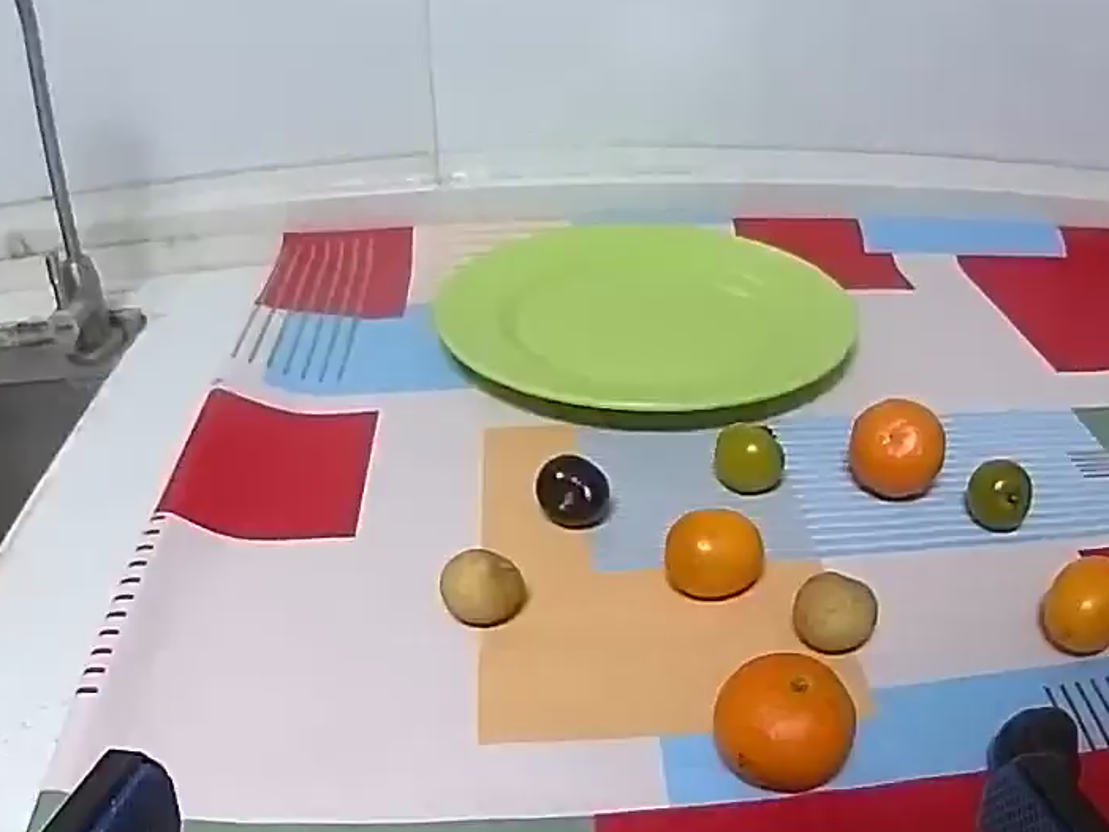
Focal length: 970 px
**Starting at the big orange seen at (x=779, y=712) in the picture, would you move down or up to reach the lime-green plate seen at (x=638, y=320)?**
up

**Quick one: the big orange seen at (x=779, y=712) wider than 80 millimetres?**
no

**which direction does the big orange seen at (x=779, y=712) have to move sideways to be centered in the pic?**
left

**The big orange seen at (x=779, y=712) stays put; to reach it, must the lime-green plate seen at (x=638, y=320) move farther from the camera or closer to it?**
closer

